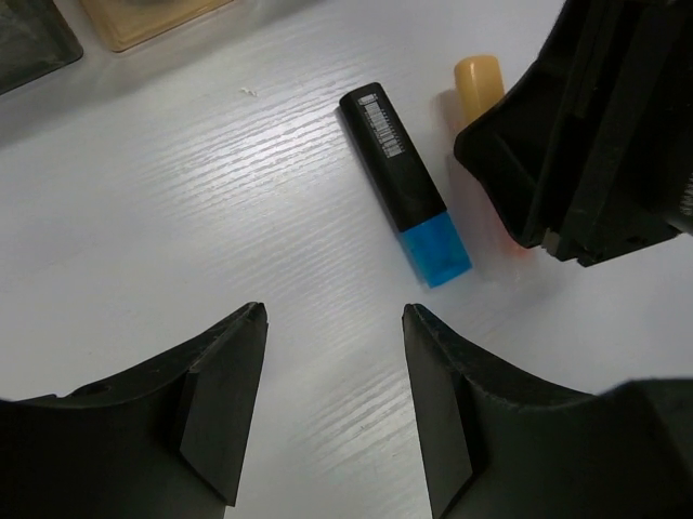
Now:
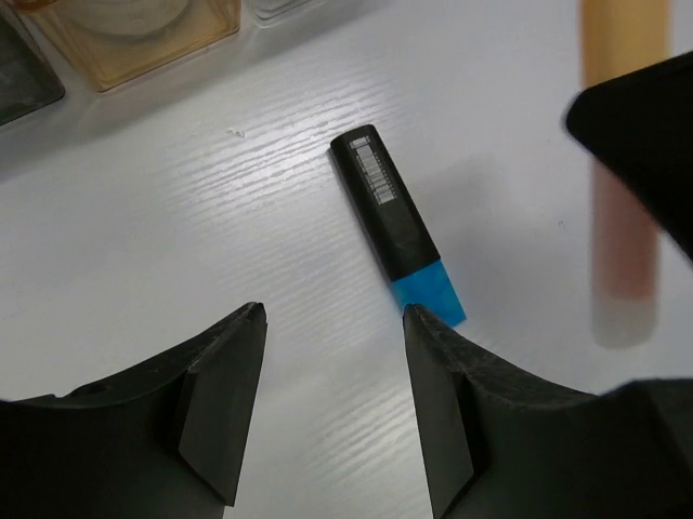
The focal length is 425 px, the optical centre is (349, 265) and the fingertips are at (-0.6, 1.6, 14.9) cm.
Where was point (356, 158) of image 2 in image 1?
[365, 114]
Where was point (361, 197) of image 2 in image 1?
[369, 152]
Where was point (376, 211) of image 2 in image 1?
[384, 164]
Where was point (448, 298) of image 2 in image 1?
[455, 248]
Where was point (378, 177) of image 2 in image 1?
[386, 132]
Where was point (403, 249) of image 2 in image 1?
[410, 201]
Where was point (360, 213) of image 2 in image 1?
[368, 168]
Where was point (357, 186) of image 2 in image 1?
[366, 141]
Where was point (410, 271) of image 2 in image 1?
[418, 222]
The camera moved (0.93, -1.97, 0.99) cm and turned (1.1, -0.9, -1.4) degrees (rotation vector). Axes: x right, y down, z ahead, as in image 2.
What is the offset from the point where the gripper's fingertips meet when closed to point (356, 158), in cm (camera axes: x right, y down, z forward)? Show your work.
Match in image 1: (365, 114)
Lens distortion: small
Corrected for the turn = (365, 114) rotated by (-1.1, 0.9, 1.4) degrees = (375, 124)
Parallax in y = 124 - 158 = -34 px
Pixels from centre = 124 - 265 = -141 px
Depth = (focal length × move down - pixels from centre × move ahead) / parallax = (425 × (-1.97) - (-141) × 0.99) / (-34) = (-837.25 - (-139.59)) / (-34) = -697.66 / (-34) = 20.5 cm
Right of the camera = (x - centre x) × depth / focal length = (356 - 349) × 20.5 / 425 = 0.3 cm
Down from the camera = (y - centre y) × depth / focal length = (158 - 265) × 20.5 / 425 = -5.2 cm
Offset = (right, down, depth) - fingertips = (0.3, -5.2, 20.5) - (-0.6, 1.6, 14.9) = (0.9, -6.8, 5.6) cm
Between the fingers? no
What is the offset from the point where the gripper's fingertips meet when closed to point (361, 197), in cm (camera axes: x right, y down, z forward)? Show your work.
Match in image 1: (369, 152)
Lens distortion: small
Corrected for the turn = (369, 152) rotated by (-1.1, 0.9, 1.4) degrees = (378, 161)
Parallax in y = 161 - 197 = -36 px
Pixels from centre = 161 - 265 = -104 px
Depth = (focal length × move down - pixels from centre × move ahead) / parallax = (425 × (-1.97) - (-104) × 0.99) / (-36) = (-837.25 - (-102.96)) / (-36) = -734.29 / (-36) = 20.4 cm
Right of the camera = (x - centre x) × depth / focal length = (361 - 349) × 20.4 / 425 = 0.6 cm
Down from the camera = (y - centre y) × depth / focal length = (197 - 265) × 20.4 / 425 = -3.3 cm
Offset = (right, down, depth) - fingertips = (0.6, -3.3, 20.4) - (-0.6, 1.6, 14.9) = (1.2, -4.9, 5.5) cm
Between the fingers? no
